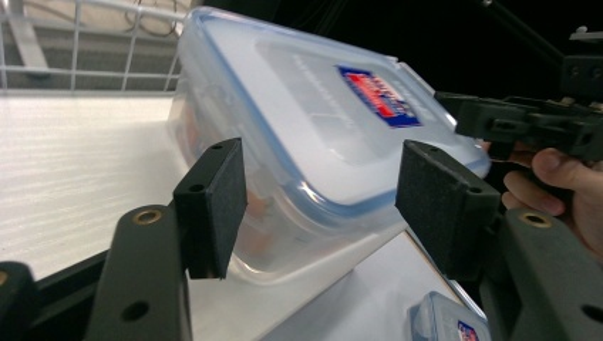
| closer to viewer the spot at pixel (388,22) vs the spot at pixel (508,296) | the spot at pixel (508,296) |
| camera depth of the spot at pixel (356,286) | 0.440 m |
| the spot at pixel (148,236) depth from viewpoint | 0.067 m |
